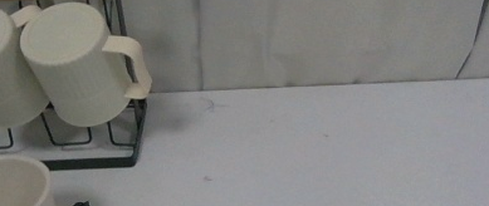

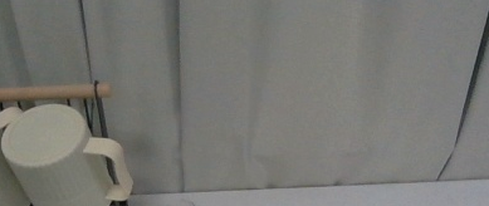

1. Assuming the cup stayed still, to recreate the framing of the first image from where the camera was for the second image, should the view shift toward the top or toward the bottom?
toward the bottom
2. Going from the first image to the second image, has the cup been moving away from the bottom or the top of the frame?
the top
